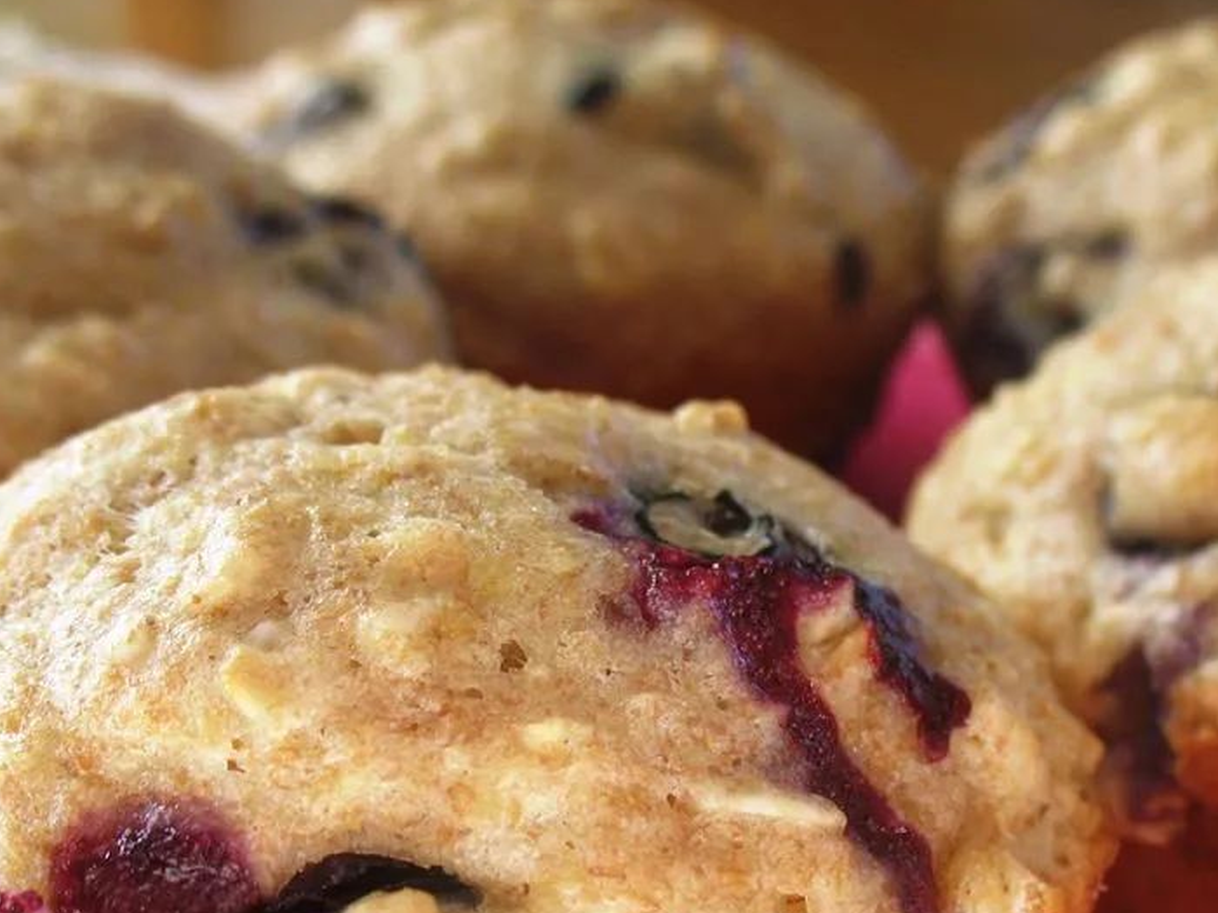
Between the blueberry muffin at pixel x=616, y=197 and pixel x=145, y=213, how far is it (centimeters)? Reply in plain English. -> 5.6 cm or so.
Estimate the distance that separates pixel x=397, y=746 and pixel x=514, y=298. Give it in centimeters. Reply in plain English. -> Somewhere around 10.3 cm.
Check whether the distance from the camera to the blueberry muffin at pixel x=616, y=197 exceeds 10 cm. Answer yes or no. -> Yes.
Pixel x=514, y=298 is less than 20 cm from camera, true? Answer yes or no. -> No.
What distance is pixel x=145, y=213 from the camera at (centimeters)? Reply in plain English. -> It's about 25.4 cm away.
How far off is pixel x=681, y=453 from whoever took this picture (centimeters)? Reply in plain English. -> Looks like 22.3 cm.
Let me know the depth of pixel x=397, y=746. Give it in centimeters. Reply in plain English. -> Roughly 19.6 cm from the viewpoint.
